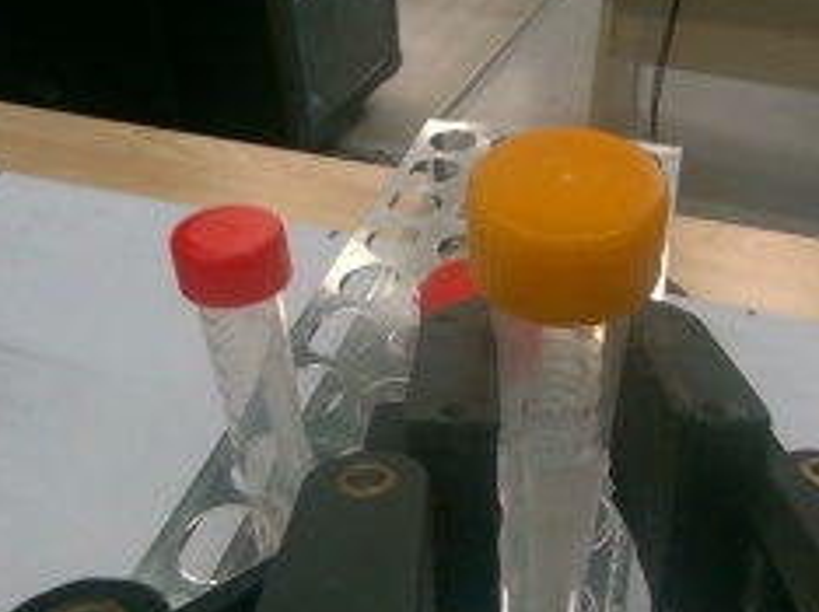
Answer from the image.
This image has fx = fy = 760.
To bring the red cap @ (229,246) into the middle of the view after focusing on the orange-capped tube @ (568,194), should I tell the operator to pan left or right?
Left
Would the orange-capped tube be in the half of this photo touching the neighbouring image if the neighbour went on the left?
No
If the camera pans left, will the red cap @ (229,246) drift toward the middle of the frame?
Yes
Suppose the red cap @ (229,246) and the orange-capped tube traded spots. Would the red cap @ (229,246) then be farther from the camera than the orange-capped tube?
No
